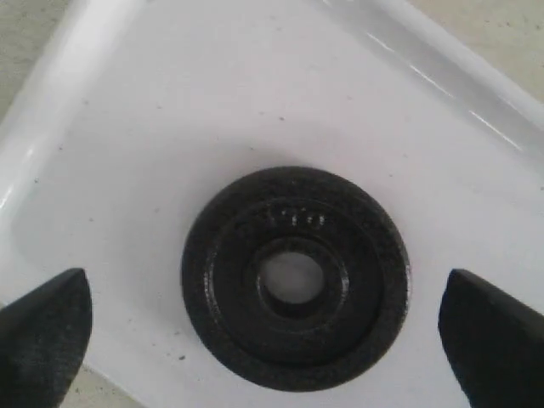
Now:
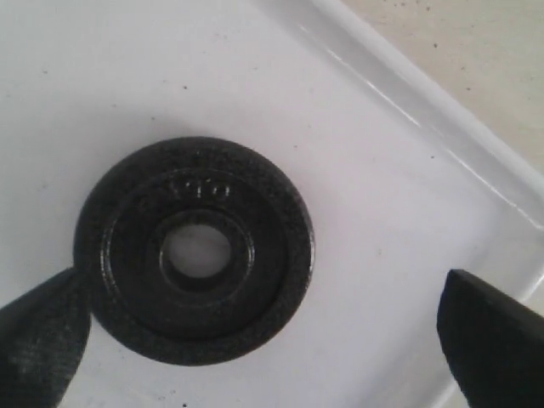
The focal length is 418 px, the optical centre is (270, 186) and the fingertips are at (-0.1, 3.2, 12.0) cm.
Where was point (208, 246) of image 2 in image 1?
[302, 273]
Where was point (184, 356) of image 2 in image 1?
[279, 381]
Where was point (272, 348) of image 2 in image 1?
[367, 382]
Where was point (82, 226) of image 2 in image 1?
[188, 249]
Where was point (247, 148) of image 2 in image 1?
[342, 178]
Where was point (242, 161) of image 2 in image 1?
[337, 192]
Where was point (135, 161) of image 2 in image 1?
[236, 189]
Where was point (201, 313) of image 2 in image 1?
[296, 339]
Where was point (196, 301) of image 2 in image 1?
[291, 327]
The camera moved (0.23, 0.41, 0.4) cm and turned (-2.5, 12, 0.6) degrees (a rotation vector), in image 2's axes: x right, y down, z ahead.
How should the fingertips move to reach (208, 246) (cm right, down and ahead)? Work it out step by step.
Match in image 1: (302, 273)
Lens distortion: small
Corrected for the turn = (302, 273) rotated by (2.5, -12, -0.6) degrees = (215, 255)
Parallax in y = 255 − 246 = 9 px, too small to triangulate
Estimated depth ≈ 17.4 cm
Right of the camera = (x − centre x) × depth / focal length = (208 − 270) × 17.4 / 418 = -2.6 cm
Down from the camera = (y − centre y) × depth / focal length = (246 − 186) × 17.4 / 418 = 2.5 cm
From the fingertips = (right, down, depth) − fingertips = (-2.6, 2.5, 17.4) − (-0.1, 3.2, 12.0) = (-2.5, -0.7, 5.4) cm
Between the fingers? no
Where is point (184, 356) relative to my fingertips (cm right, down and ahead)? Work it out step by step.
Match in image 1: (279, 381)
Lens distortion: small
Corrected for the turn = (279, 381) rotated by (2.5, -12, -0.6) degrees = (193, 363)
Parallax in x = 193 − 184 = 9 px, too small to triangulate
Estimated depth ≈ 16.8 cm
Right of the camera = (x − centre x) × depth / focal length = (184 − 270) × 16.8 / 418 = -3.5 cm
Down from the camera = (y − centre y) × depth / focal length = (356 − 186) × 16.8 / 418 = 6.8 cm
From the fingertips = (right, down, depth) − fingertips = (-3.5, 6.8, 16.8) − (-0.1, 3.2, 12.0) = (-3.4, 3.6, 4.8) cm
Between the fingers? no
